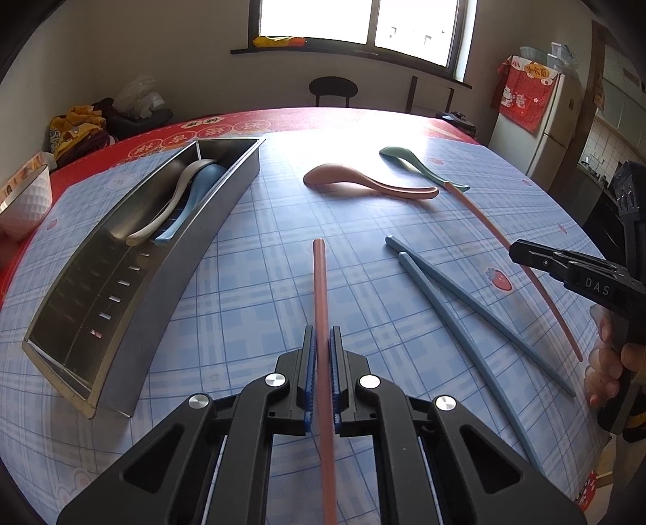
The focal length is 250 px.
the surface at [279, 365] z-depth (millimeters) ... 89
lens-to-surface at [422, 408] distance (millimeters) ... 68
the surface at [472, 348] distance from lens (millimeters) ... 132
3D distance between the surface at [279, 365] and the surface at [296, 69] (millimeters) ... 1339
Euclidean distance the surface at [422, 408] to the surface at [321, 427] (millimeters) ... 55
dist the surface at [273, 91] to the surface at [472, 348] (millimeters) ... 1319
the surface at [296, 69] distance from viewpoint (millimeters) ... 941
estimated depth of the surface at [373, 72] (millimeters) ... 1047
